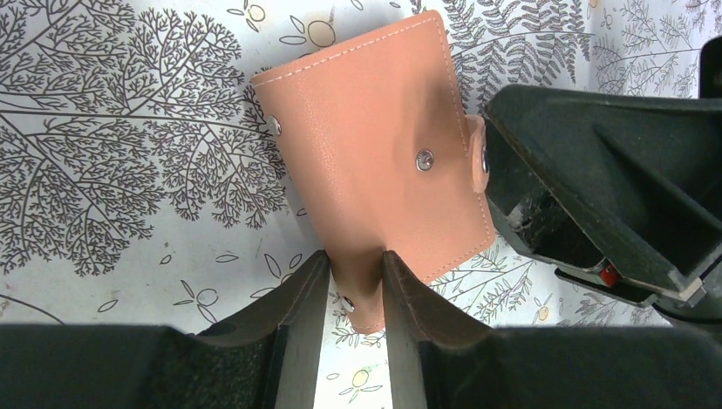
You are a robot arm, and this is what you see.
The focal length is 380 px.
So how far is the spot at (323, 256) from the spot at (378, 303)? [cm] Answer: ~3.5 centimeters
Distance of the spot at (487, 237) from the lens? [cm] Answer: ~17.3 centimeters
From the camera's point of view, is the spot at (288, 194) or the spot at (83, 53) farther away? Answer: the spot at (288, 194)
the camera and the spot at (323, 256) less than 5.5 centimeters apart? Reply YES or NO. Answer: NO
